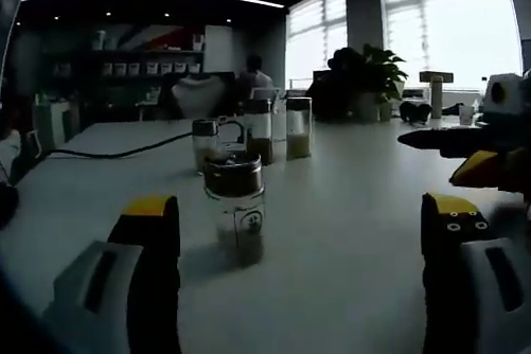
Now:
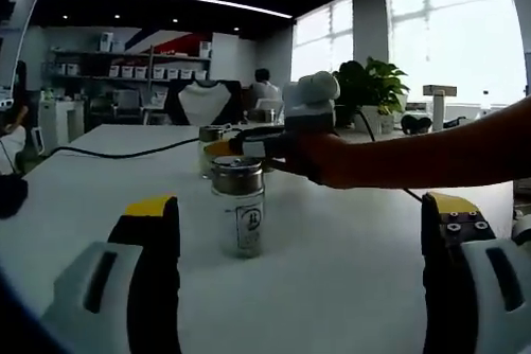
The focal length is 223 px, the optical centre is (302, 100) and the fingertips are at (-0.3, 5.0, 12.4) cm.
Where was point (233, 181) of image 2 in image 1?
[230, 181]
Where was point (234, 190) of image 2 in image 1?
[232, 191]
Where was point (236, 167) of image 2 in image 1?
[233, 165]
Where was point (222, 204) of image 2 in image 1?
[220, 205]
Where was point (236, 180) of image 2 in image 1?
[234, 180]
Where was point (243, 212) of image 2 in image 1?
[242, 215]
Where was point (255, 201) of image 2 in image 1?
[256, 203]
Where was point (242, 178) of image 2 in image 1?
[240, 177]
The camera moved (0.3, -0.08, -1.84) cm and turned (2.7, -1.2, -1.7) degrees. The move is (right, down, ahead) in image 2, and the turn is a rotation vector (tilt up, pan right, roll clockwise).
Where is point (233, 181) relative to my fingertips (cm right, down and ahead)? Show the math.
In image 1: (230, 181)
Lens distortion: small
Without the rotation = (230, 181) rotated by (-2.7, 1.2, 1.7) degrees = (231, 190)
Shift in y = 190 - 181 = 9 px, too small to triangulate
Depth ≈ 15.6 cm
Right of the camera ≈ -5.2 cm
Down from the camera ≈ 6.2 cm
Offset = (right, down, depth) - fingertips = (-5.2, 6.2, 15.6) - (-0.3, 5.0, 12.4) = (-4.9, 1.2, 3.2) cm
Between the fingers? no
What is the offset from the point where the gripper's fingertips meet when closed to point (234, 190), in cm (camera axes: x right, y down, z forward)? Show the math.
In image 1: (232, 191)
Lens distortion: significant, but it mostly cancels in the depth
Without the rotation = (232, 191) rotated by (-2.7, 1.2, 1.7) degrees = (233, 201)
Shift in y = 201 - 190 = 11 px
Pixels from centre = 201 - 100 = 101 px
Depth = (focal length × move down - pixels from centre × move ahead) / shift = (223 × (-0.08) - 101 × (-1.84)) / 11 = (-17.84 - (-185.84)) / 11 = 168 / 11 = 15.3 cm
Right of the camera ≈ -5.1 cm
Down from the camera ≈ 6.8 cm
Offset = (right, down, depth) - fingertips = (-5.1, 6.8, 15.3) - (-0.3, 5.0, 12.4) = (-4.8, 1.8, 2.9) cm
Between the fingers? no
